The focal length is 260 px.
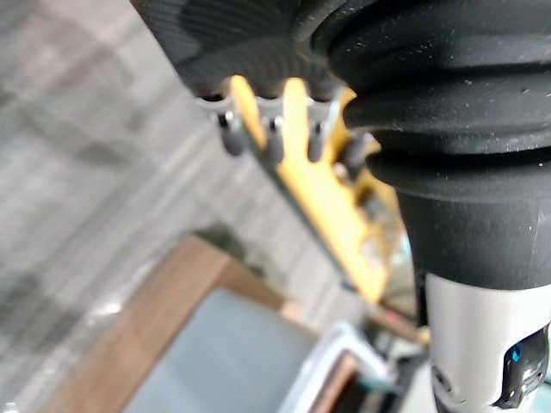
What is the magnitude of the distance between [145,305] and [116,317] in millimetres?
75

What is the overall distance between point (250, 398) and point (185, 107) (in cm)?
59.1

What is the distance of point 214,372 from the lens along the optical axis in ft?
1.440

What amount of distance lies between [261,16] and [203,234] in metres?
0.698

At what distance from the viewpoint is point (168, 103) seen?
578 millimetres

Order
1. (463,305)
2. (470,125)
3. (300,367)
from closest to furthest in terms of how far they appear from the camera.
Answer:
(470,125), (463,305), (300,367)

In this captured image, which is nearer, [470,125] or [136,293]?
[470,125]

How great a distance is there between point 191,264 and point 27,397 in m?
0.392

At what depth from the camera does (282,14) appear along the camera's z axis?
72 mm

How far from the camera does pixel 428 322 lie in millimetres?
91

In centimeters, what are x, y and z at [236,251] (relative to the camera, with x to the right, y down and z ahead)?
(-15.6, 12.0, 83.7)

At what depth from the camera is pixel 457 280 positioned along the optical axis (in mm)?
68

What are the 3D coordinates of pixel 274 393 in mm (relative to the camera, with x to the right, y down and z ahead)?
(-15, 252, 369)

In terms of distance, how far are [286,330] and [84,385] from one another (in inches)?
17.86

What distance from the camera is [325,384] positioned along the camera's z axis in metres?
0.343

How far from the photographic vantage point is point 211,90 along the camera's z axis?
10.8 centimetres

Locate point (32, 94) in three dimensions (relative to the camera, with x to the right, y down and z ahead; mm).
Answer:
(-409, -194, 418)

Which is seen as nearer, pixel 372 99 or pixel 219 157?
pixel 372 99

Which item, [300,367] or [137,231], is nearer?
[300,367]

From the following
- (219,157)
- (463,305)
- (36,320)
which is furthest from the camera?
(219,157)

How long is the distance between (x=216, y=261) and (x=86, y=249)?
25.5 centimetres

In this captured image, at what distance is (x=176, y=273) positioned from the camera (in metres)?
0.609

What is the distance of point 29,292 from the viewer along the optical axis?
0.472 m
